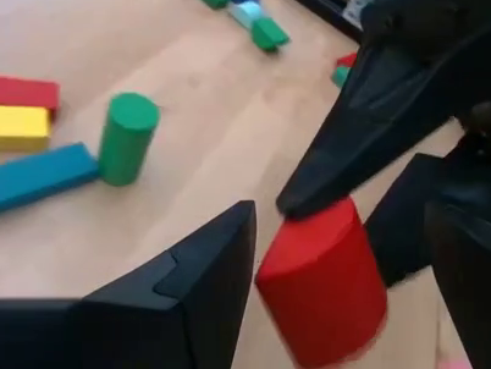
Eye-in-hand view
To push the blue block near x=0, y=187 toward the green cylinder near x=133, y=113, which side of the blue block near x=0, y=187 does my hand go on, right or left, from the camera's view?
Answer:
left
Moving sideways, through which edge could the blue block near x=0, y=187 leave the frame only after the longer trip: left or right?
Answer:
right
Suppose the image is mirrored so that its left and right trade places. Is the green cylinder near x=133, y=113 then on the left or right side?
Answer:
right
